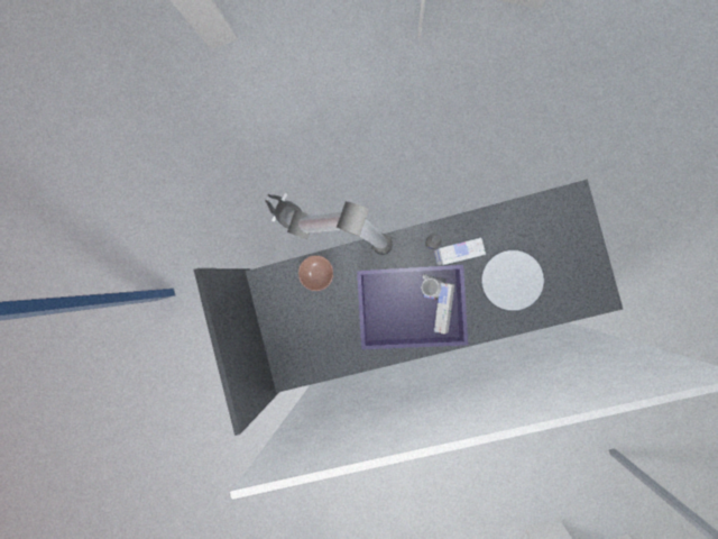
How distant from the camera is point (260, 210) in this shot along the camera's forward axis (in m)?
2.580

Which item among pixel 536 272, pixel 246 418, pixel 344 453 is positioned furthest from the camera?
pixel 536 272

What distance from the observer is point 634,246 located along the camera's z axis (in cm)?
239.0

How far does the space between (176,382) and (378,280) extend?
170.4cm

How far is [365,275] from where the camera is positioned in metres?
1.683

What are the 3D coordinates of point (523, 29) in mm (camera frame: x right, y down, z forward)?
(981, -1429, 2448)

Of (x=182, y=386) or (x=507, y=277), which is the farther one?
(x=182, y=386)

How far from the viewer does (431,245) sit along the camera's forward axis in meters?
1.555

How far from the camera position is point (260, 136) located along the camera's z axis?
2582mm

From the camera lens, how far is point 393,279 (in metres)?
1.673

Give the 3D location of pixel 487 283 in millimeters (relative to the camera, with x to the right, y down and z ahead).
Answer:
(511, 56, 1632)

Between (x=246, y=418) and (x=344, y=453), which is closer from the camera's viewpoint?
(x=344, y=453)

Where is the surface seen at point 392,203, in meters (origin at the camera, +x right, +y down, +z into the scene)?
(0.203, -0.402, 2.511)

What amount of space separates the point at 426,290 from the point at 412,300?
0.302ft

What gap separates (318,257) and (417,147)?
120.5cm

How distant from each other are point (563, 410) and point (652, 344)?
1653 mm

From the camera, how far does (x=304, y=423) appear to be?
1.650 m

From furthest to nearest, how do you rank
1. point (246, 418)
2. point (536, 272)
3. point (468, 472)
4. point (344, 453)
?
point (468, 472) > point (536, 272) > point (246, 418) > point (344, 453)

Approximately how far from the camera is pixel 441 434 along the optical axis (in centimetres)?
121.9

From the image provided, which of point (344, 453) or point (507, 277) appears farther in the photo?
point (507, 277)

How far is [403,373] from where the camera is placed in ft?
6.695

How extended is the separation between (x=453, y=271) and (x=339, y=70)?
5.271 feet

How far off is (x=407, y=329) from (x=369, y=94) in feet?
5.176
